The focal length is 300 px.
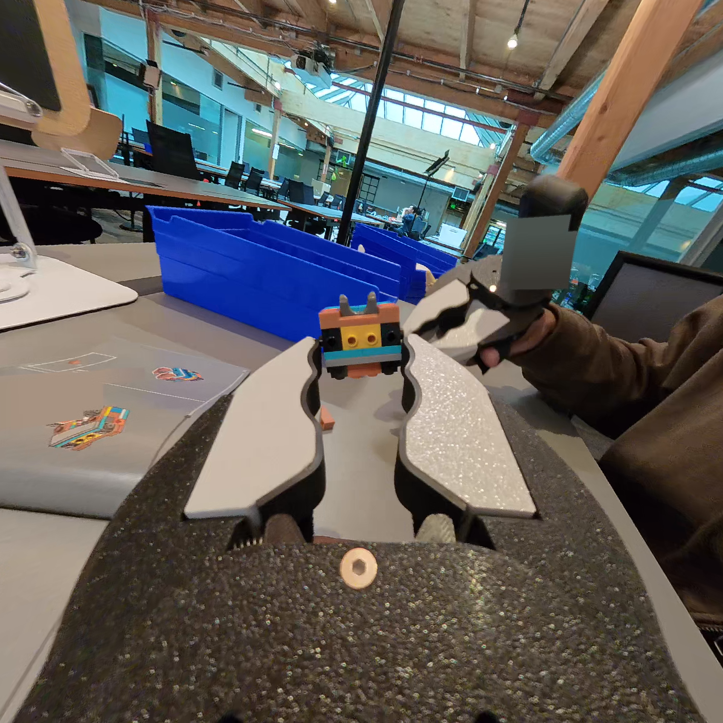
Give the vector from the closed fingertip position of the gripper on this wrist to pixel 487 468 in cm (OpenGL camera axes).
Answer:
(3.0, -3.4, 7.4)

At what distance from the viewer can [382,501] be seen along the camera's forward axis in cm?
21.2

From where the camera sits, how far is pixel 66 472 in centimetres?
14.2

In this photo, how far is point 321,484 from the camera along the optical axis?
7.6 centimetres

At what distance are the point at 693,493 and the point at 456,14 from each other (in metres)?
5.847

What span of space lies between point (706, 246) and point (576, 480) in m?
3.315

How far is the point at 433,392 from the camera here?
93 mm

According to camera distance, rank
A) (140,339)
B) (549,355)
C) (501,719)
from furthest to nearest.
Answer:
1. (549,355)
2. (140,339)
3. (501,719)

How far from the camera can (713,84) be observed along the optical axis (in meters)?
2.733

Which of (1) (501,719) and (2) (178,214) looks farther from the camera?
(2) (178,214)

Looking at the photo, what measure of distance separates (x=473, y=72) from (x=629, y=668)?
20.869ft

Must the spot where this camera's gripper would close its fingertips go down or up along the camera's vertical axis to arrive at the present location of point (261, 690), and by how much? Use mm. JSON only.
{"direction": "down", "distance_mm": 51}

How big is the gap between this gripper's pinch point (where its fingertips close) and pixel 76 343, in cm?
27.4

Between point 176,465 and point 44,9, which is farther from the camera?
point 44,9

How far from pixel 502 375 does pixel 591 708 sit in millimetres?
497

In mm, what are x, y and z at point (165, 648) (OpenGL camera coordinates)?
(-27, -39, -41)

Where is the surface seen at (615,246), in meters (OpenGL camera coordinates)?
(3.564, 1.619, -4.256)

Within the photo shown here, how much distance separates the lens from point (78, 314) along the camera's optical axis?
30.1cm

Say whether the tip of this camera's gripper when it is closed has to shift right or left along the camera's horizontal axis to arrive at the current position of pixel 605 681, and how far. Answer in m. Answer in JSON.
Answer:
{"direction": "right", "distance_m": 0.032}

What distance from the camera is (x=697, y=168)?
10.686ft

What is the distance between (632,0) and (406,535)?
5156 mm

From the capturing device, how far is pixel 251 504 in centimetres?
6.3

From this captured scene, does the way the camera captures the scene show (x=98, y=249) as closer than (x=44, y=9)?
No

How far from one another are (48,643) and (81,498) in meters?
0.057

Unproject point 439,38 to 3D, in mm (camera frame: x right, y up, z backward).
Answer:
(1132, 4706, -4416)

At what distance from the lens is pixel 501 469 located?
0.070 m

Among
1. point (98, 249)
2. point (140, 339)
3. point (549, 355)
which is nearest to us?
point (140, 339)
